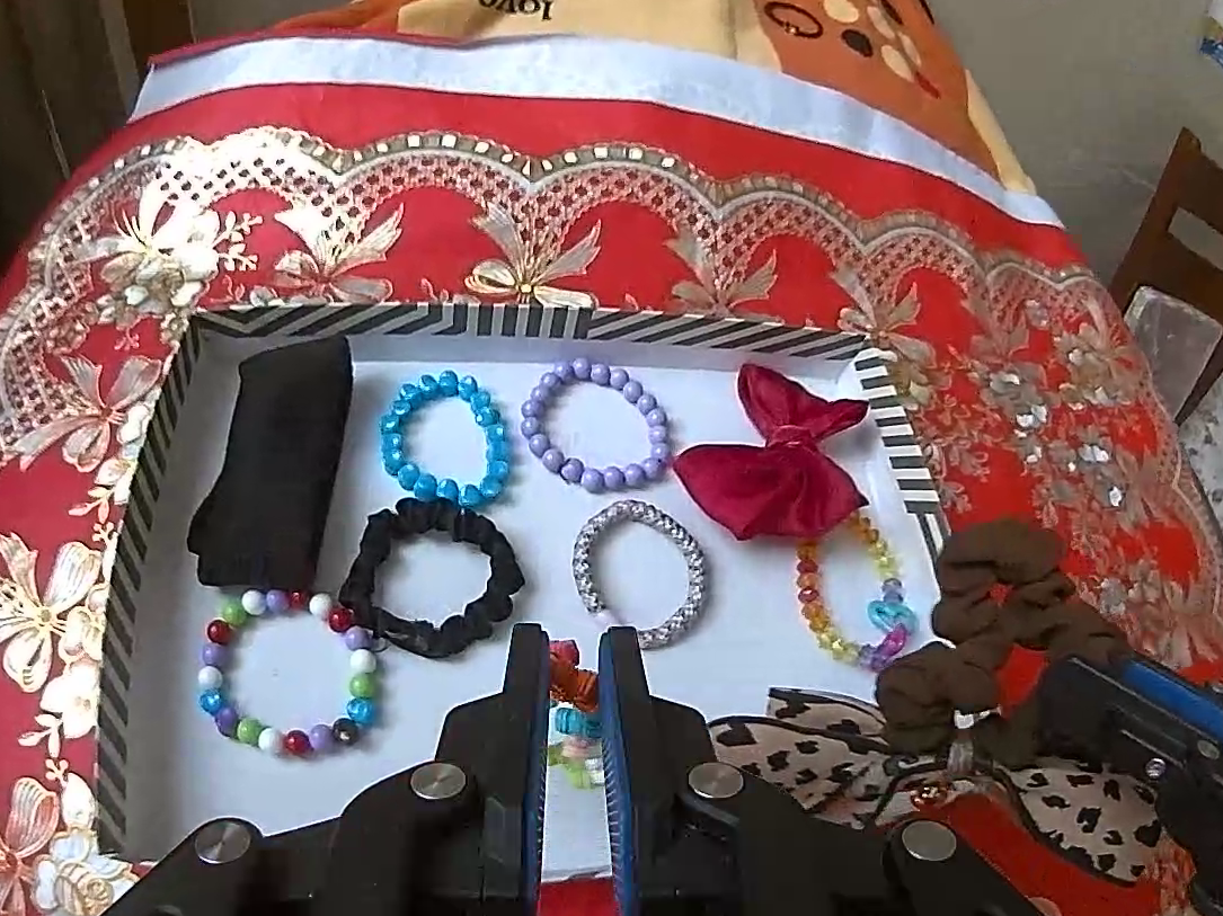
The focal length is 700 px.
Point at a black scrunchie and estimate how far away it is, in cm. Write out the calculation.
Location: (410, 517)
Endpoints: (359, 545), (510, 611)
Size in the image = √((510 - 359)² + (611 - 545)²) = 165 px
Actual size ≈ 6.2 cm
Depth = focal length × actual size / size in the image = 700 × 6.2 / 165 = 26.3 cm
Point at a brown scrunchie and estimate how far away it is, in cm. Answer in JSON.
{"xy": [930, 685], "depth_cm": 15.6}
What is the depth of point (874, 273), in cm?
39.7
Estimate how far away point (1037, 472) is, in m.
0.351
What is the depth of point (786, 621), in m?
0.275
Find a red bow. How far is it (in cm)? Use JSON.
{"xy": [787, 487], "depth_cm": 28.1}
